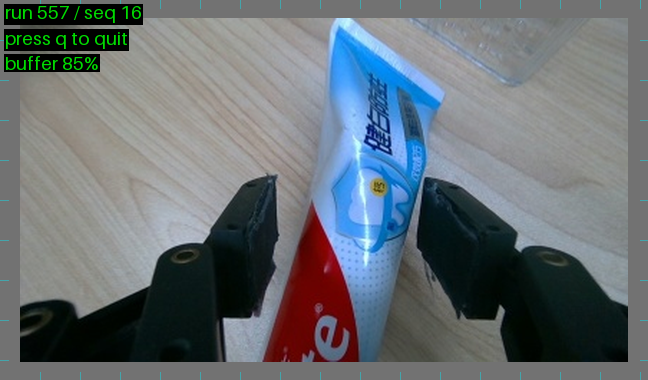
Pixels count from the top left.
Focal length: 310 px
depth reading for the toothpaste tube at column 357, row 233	4 in.
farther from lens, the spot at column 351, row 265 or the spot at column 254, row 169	The spot at column 254, row 169.
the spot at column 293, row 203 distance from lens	5 in.
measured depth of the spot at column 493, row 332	4 in.
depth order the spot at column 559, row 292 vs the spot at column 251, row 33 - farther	The spot at column 251, row 33.
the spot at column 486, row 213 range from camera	3 in.
